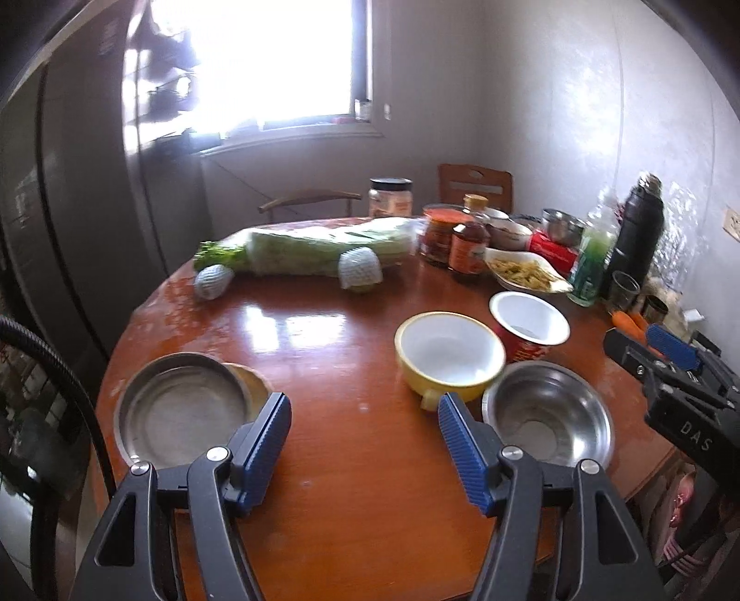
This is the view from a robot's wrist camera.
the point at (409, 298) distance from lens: 0.44 m
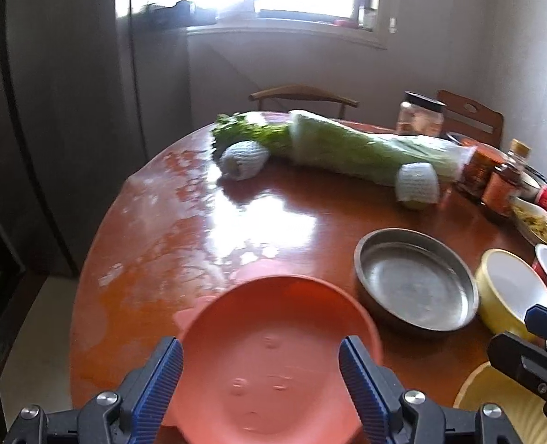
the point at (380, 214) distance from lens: 0.37 m
